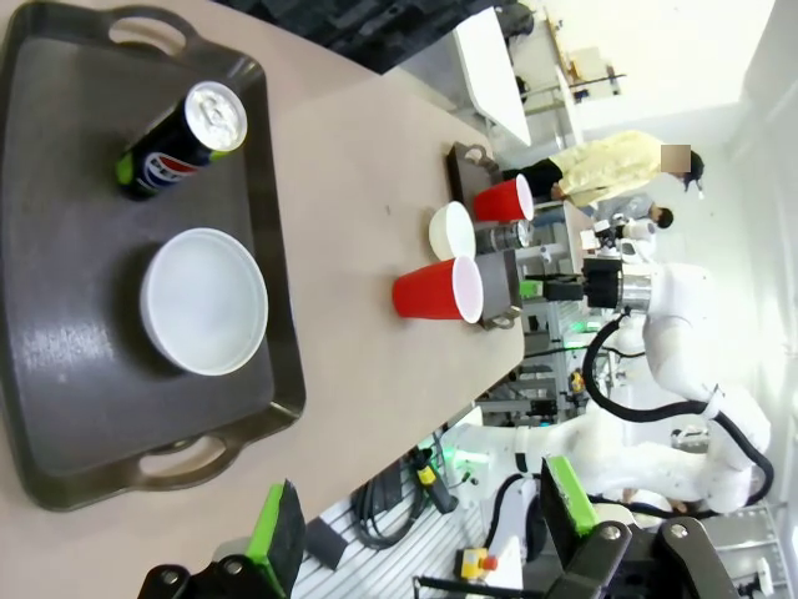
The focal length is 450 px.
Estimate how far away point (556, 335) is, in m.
2.481
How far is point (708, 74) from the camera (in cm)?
308.6
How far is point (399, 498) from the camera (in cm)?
84.0
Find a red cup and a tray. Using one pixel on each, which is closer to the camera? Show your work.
Red cup: at (444, 290), depth ≈ 62.0 cm
Tray: at (95, 402), depth ≈ 29.2 cm
Compare the depths: 29.2 < 62.0
Answer: tray
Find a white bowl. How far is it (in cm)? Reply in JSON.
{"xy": [203, 290], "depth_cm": 37.3}
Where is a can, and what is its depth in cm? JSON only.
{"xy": [203, 127], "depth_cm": 26.8}
